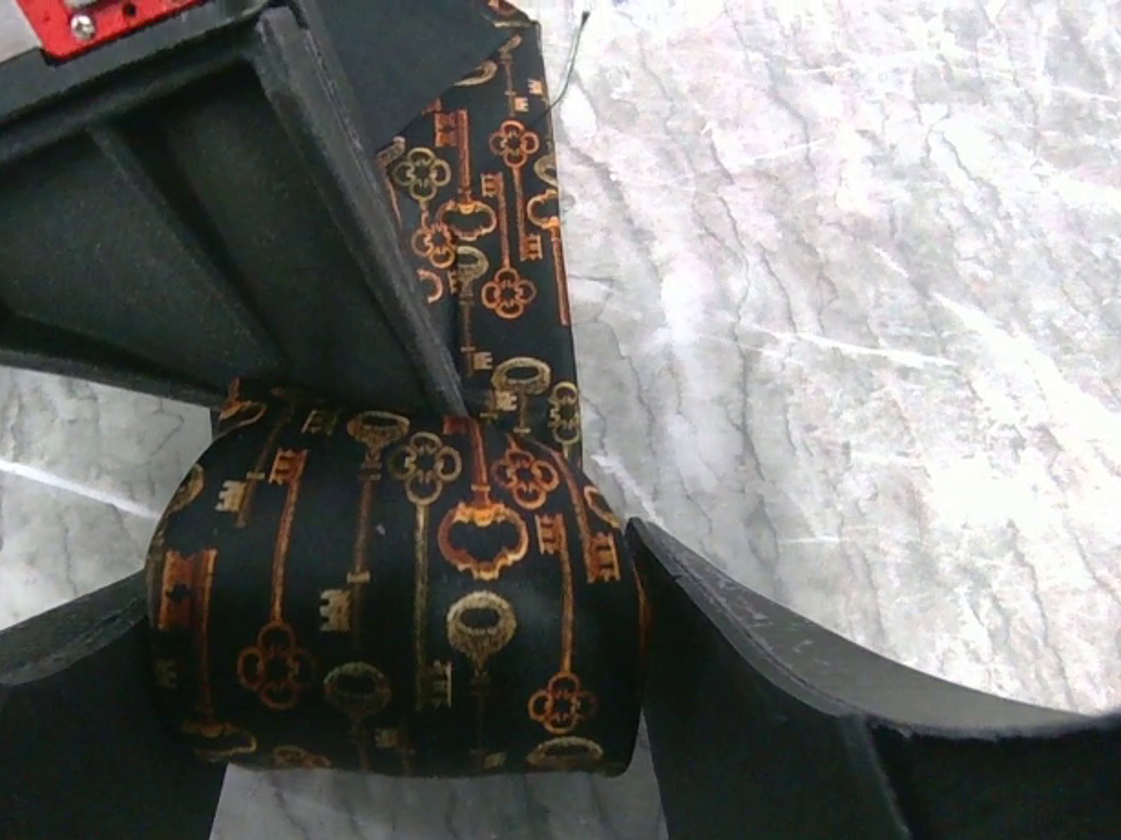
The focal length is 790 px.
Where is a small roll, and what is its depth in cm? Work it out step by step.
Position in the image: (397, 601)
Endpoints: (146, 571), (646, 599)
Span in pixels = sqrt((646 - 146)**2 + (599 - 571)**2) = 501 px
True span ~ 6.8 cm
Depth = focal length * true span / span in pixels = 790 * 6.8 / 501 = 10.7 cm
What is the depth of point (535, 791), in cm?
14.4
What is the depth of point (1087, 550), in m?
0.152
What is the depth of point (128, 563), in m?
0.156
